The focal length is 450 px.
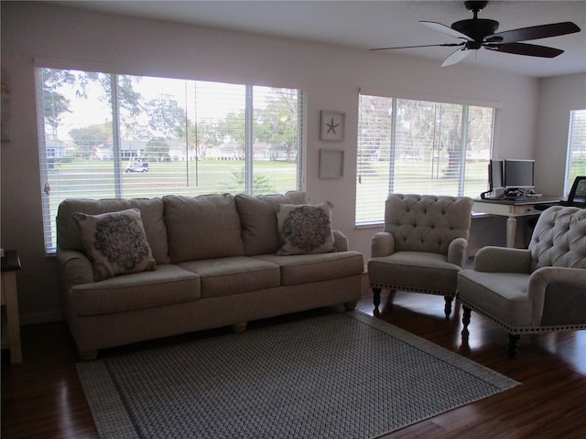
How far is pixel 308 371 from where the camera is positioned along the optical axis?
8.80 feet

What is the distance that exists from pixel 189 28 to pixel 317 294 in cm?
248

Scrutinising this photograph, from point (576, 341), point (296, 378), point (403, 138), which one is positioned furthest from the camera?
point (403, 138)

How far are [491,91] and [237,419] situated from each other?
208 inches

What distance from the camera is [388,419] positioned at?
2209 mm

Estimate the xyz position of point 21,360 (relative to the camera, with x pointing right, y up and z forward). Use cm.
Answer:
(-169, -88, 279)

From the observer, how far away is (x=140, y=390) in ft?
8.08

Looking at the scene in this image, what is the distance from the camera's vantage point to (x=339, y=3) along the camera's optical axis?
328cm

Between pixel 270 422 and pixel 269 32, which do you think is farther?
pixel 269 32

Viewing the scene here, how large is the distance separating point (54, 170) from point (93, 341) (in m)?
1.48

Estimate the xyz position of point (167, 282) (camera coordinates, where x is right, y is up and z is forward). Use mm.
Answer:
(-811, -404, 2896)

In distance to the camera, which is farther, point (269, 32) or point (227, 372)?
point (269, 32)

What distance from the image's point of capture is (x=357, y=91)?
4.75m

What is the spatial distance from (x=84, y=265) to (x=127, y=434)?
1.17m

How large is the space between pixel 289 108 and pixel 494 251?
231 cm

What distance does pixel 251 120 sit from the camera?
426cm

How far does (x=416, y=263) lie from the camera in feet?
11.9

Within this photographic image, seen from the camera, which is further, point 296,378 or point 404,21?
point 404,21

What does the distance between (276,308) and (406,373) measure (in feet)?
3.52

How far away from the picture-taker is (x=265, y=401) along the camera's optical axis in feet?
7.75

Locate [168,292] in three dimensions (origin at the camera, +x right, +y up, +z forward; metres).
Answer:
(-0.80, -0.47, 2.89)

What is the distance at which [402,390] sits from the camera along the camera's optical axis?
2492 millimetres

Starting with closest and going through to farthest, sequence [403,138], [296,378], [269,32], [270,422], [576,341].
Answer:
[270,422], [296,378], [576,341], [269,32], [403,138]
